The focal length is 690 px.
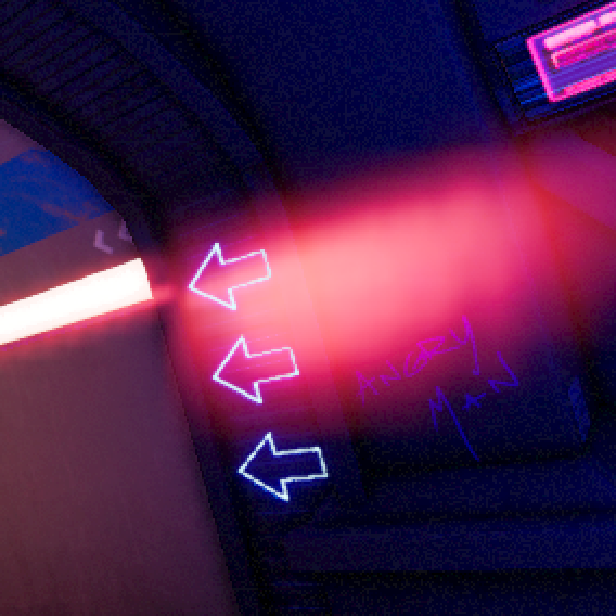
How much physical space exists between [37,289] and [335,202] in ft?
19.1

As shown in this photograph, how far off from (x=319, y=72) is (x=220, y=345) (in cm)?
411

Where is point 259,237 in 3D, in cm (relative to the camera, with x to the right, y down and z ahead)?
(-76, -100, 975)

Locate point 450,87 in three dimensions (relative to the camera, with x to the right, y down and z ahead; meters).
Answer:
(1.51, -2.51, 8.26)

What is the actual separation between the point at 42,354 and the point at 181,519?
3.93 meters

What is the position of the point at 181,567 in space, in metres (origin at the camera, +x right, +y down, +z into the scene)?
(-2.26, 4.44, 11.80)

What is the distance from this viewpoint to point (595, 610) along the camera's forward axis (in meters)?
8.34

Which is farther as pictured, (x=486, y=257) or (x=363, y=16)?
(x=486, y=257)

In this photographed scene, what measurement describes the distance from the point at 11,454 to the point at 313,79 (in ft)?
30.1

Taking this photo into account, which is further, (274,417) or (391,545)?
(274,417)

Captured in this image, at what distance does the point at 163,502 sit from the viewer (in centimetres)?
1176

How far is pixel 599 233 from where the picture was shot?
1048cm

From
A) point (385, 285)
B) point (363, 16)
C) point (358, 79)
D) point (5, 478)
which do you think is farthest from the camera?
point (5, 478)

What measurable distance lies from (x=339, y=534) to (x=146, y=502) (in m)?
4.21

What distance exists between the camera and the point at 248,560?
407 inches

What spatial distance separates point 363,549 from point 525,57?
640 centimetres

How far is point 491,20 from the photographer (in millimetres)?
8816

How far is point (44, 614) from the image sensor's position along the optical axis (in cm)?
1296

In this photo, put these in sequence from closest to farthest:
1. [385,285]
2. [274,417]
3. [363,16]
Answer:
[363,16], [385,285], [274,417]

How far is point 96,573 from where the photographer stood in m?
12.5

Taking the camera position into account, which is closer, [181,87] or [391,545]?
[181,87]

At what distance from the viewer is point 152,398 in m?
11.6

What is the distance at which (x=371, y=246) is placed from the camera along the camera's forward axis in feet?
30.1
